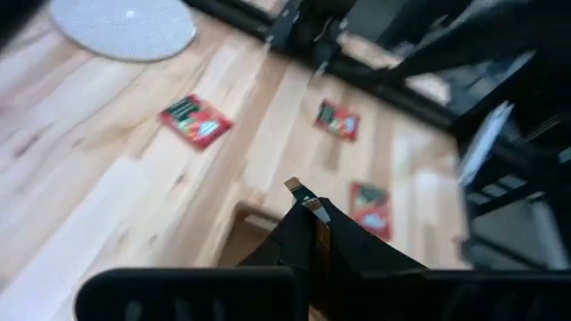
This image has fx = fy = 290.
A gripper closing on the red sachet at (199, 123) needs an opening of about 7.4 centimetres.
